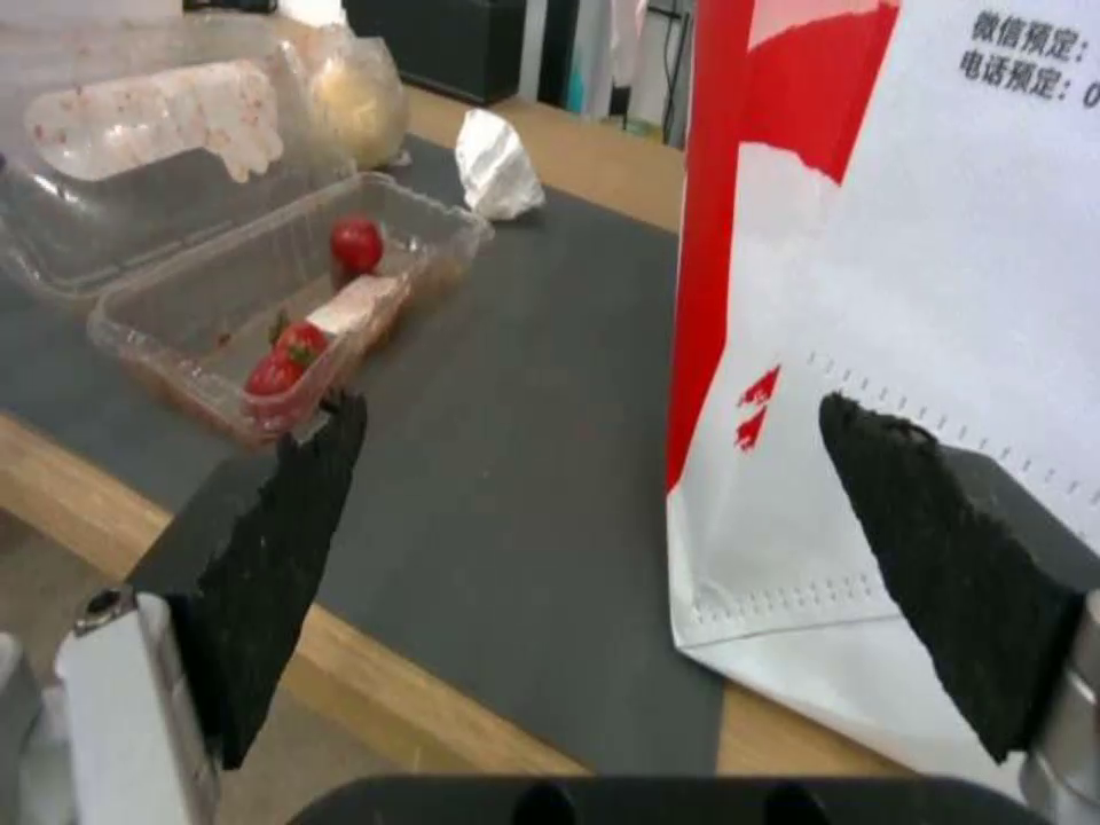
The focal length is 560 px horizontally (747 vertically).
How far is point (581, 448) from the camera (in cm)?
27.4
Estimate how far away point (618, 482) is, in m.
0.262
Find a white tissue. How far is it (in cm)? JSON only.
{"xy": [499, 175], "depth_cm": 41.7}
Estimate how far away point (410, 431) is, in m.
0.259
